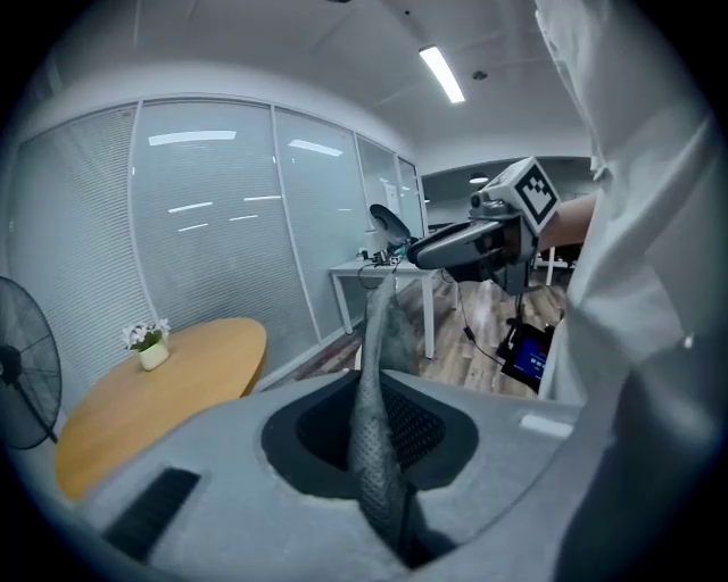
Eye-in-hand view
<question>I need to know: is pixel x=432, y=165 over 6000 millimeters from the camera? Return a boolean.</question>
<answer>False</answer>
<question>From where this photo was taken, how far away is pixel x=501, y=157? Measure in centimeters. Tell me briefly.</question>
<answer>Pixel x=501, y=157 sits 241.1 centimeters from the camera.</answer>
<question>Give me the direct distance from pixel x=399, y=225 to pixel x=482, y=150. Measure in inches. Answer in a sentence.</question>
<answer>The vector from pixel x=399, y=225 to pixel x=482, y=150 has a length of 128.0 inches.</answer>
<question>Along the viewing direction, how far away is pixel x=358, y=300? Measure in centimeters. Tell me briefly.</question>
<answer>Pixel x=358, y=300 lies at roughly 206.2 centimeters from the camera.</answer>
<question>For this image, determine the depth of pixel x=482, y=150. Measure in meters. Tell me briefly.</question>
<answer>The camera is separated from pixel x=482, y=150 by 2.559 meters.</answer>
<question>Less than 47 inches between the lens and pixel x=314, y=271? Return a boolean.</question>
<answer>False</answer>
